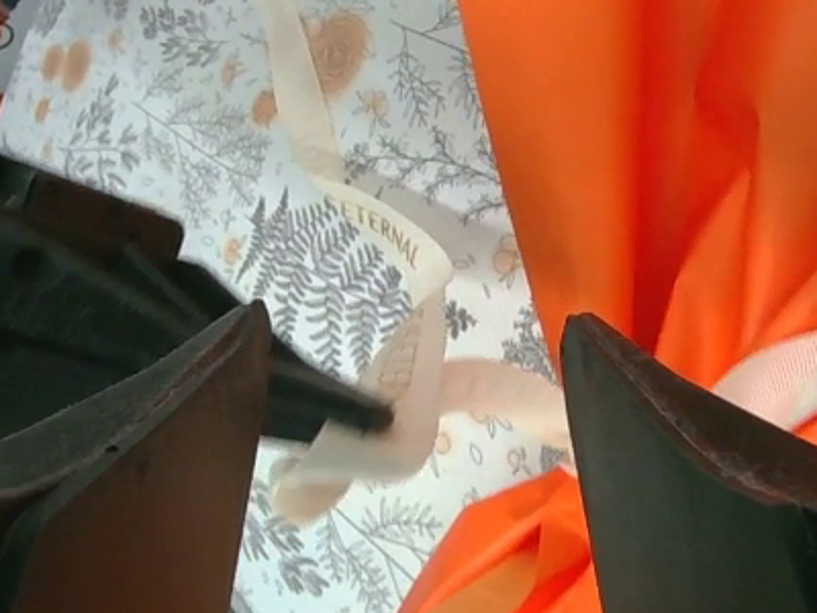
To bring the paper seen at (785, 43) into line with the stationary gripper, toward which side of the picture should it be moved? Left.
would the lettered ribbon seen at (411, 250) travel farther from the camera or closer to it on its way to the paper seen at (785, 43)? Closer.
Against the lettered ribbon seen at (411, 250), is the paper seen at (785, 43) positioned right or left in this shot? Right.
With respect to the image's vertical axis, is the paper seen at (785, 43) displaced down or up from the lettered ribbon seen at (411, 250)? Up.
